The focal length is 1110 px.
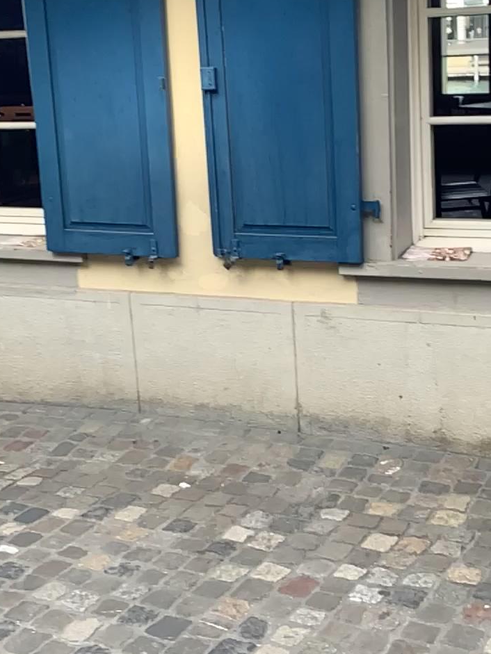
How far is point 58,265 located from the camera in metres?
4.37

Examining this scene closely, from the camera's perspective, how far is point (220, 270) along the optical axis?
4.03 meters

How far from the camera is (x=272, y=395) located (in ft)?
13.5

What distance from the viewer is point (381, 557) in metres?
3.16

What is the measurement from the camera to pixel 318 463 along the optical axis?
379 cm

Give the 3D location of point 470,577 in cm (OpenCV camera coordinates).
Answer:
(61, 68, 302)

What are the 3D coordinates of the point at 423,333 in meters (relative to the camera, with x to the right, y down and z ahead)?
(0.61, 0.02, 3.78)

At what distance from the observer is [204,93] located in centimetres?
386

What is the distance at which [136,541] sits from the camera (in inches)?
132

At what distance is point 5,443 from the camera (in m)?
4.21

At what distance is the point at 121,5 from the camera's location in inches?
156

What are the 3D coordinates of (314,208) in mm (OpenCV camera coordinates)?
(236, -410, 3796)
